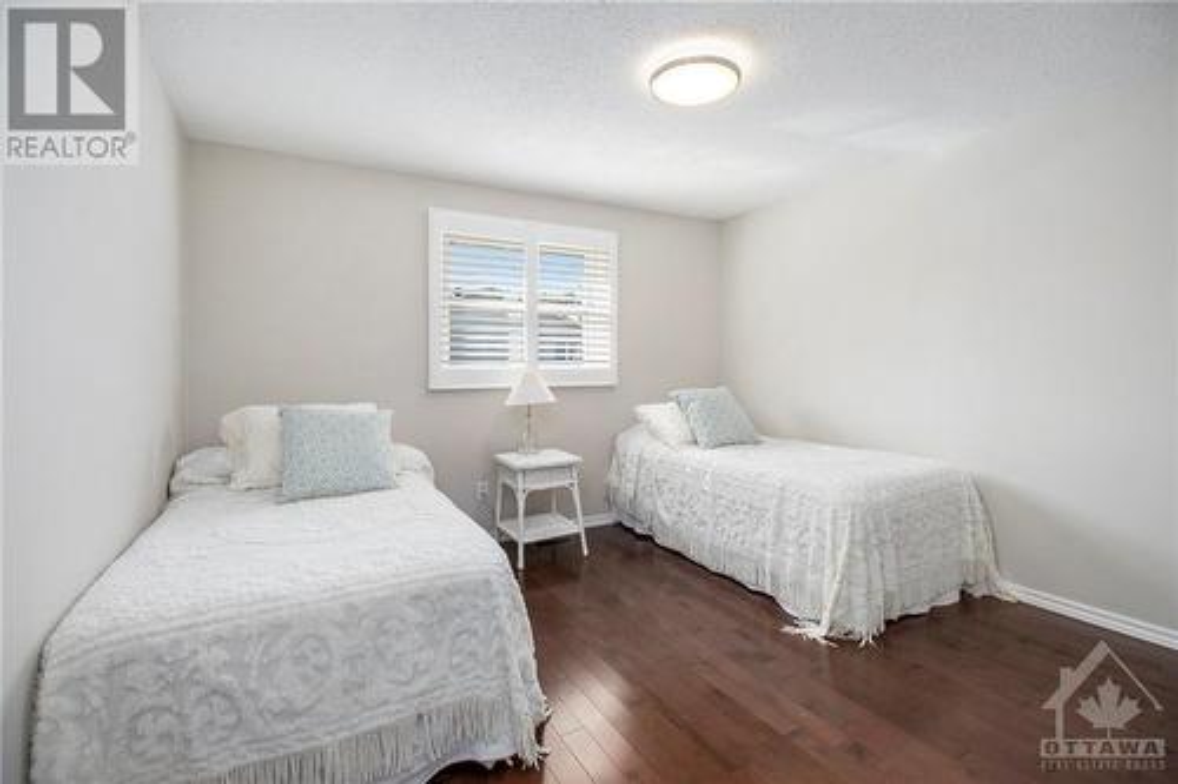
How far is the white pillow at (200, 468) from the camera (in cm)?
234.6
